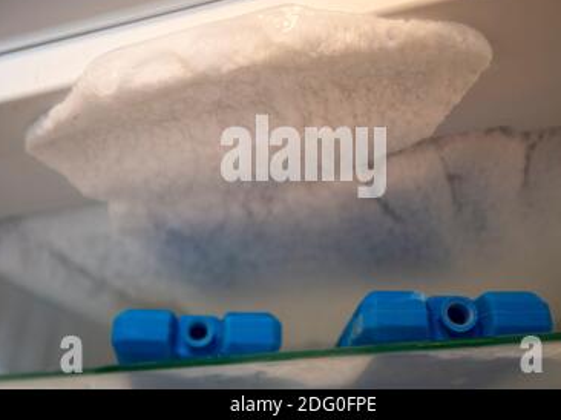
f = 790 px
> Ranking the thick ice layer near (238, 80) and the surface at (2, 172) by distance from the camera, which comes out farther?
surface at (2, 172)
> Give me the range from the camera to the surface at (373, 269). Answer in millimeters.
451
> The surface at (26, 29) is how far from the camera? Answer in millimeters.
412
> Find the real distance, not the image one, between the surface at (2, 172) and the thick ice layer near (238, 80). Answer in millimeters.
159
> Measure the surface at (437, 69) to the surface at (26, 29), straight line. Answer in millimeters.
213
> Is the surface at (437, 69) in excess of 300 millimeters from the lens?
Yes.
